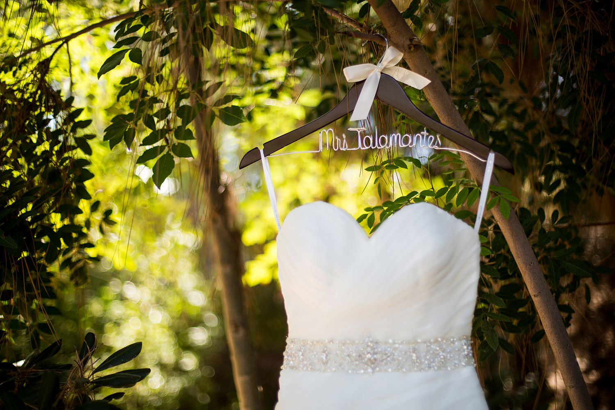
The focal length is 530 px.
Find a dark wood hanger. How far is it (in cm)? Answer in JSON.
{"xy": [390, 99], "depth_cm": 90.2}
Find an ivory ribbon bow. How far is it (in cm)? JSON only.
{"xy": [375, 79], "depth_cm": 90.9}
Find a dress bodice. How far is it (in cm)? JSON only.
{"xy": [377, 273], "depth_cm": 81.2}
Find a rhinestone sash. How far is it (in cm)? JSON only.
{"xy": [377, 354], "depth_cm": 80.2}
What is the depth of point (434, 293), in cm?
80.8
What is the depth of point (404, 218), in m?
0.830
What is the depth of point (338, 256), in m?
0.841
